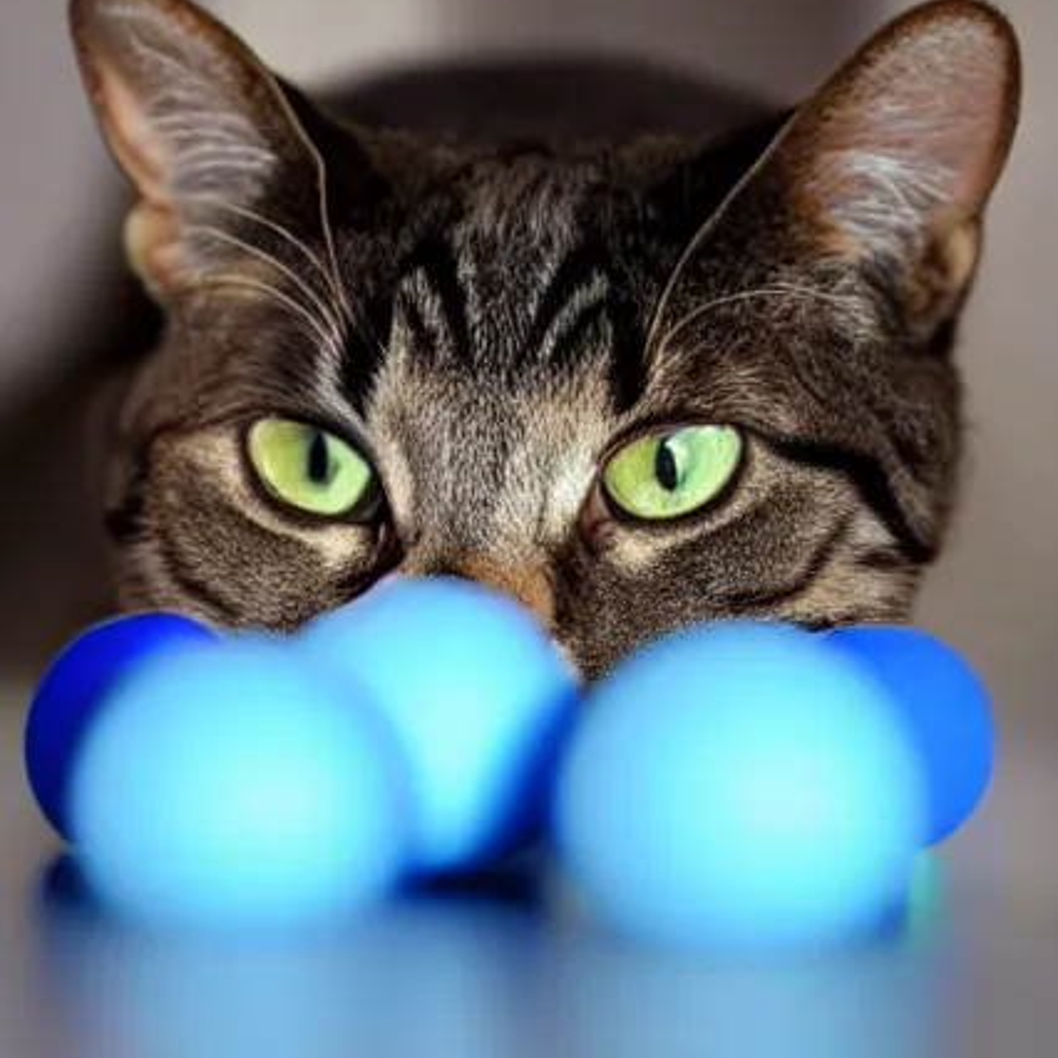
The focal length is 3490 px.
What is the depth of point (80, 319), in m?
0.55
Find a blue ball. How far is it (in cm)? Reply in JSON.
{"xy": [741, 793], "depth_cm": 36.0}
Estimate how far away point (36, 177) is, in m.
0.56
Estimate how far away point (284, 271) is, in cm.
46.1
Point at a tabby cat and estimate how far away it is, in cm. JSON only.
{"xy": [540, 326], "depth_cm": 44.1}
